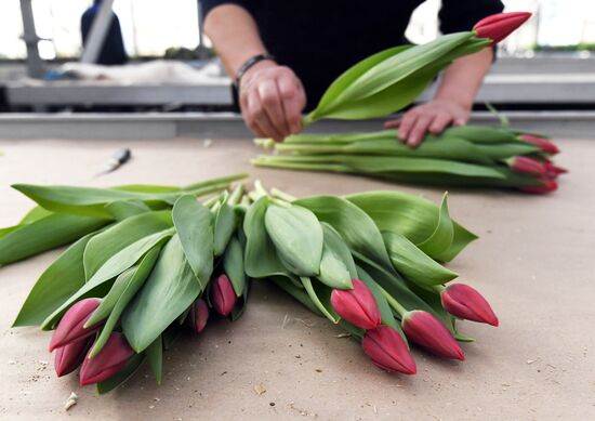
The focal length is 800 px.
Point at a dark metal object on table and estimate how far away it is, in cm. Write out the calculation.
Pixel: (116, 161)
Endpoints: (95, 175), (129, 150)
Size in pixels = sqrt((129 - 95)**2 + (175 - 150)**2) = 42 px
Actual size ~ 6.3 cm
Distance = focal length * actual size / size in pixels = 800 * 6.3 / 42 = 120.0 cm
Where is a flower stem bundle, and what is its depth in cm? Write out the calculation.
Pixel: (427, 158)
Endpoints: (259, 156), (564, 169)
Size in pixels = sqrt((564 - 259)**2 + (169 - 156)**2) = 305 px
Actual size ~ 39.9 cm
Distance = focal length * actual size / size in pixels = 800 * 39.9 / 305 = 104.7 cm
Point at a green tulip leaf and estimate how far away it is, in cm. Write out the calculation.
Pixel: (160, 297)
Endpoints: (133, 349), (183, 248)
Size in pixels = sqrt((183 - 133)**2 + (349 - 248)**2) = 113 px
Actual size ~ 9.6 cm
Distance = focal length * actual size / size in pixels = 800 * 9.6 / 113 = 68.0 cm
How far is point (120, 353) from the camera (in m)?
0.65
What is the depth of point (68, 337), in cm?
64.1
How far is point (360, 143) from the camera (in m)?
1.09
